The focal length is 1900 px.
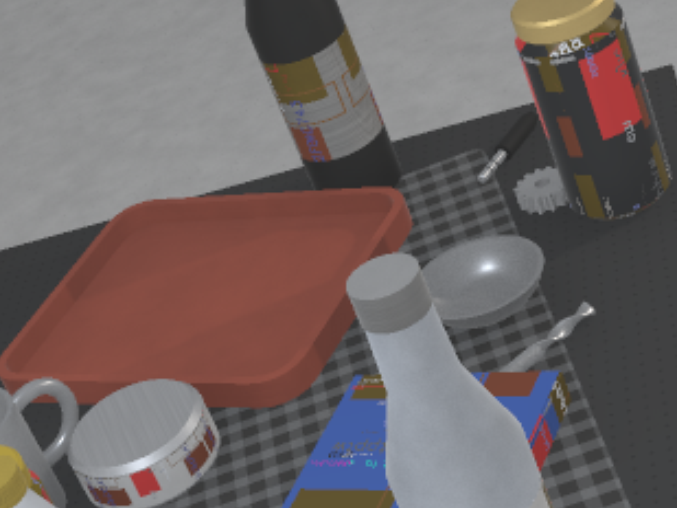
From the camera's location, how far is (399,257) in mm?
754

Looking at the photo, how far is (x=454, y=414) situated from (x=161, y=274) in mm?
546

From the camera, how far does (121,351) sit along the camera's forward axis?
121.7cm

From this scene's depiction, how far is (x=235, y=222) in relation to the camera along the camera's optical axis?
1.305 meters

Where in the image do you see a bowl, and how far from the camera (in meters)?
(483, 279), 1.140 meters

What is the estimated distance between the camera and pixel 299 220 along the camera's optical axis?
1277 mm

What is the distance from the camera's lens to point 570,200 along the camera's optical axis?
3.809 feet

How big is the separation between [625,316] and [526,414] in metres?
0.109

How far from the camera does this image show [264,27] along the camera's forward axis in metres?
1.205

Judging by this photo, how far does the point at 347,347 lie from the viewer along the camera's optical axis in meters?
1.139

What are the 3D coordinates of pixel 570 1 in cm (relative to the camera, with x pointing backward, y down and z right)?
(-109.4, -14.2, 13.0)

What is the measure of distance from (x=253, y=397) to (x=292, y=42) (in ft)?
0.775

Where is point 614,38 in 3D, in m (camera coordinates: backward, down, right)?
(-1.094, -0.121, 0.155)

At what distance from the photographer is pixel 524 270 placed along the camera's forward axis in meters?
1.125
